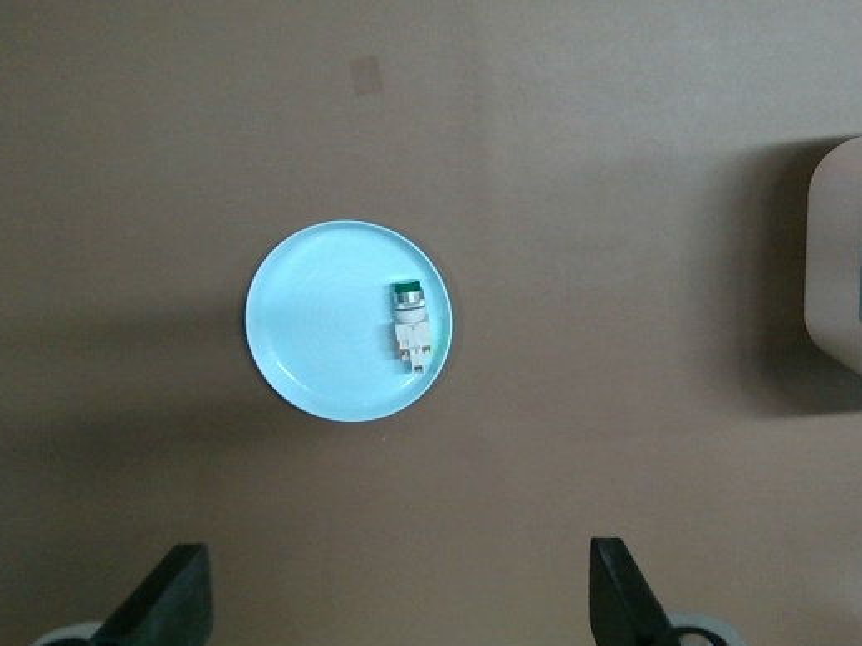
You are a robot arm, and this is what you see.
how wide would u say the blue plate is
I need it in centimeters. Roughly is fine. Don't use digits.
Nineteen centimetres.
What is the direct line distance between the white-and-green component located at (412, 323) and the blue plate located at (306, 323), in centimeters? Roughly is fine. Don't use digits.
Ten centimetres.
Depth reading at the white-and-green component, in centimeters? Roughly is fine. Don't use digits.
Fifty-six centimetres.
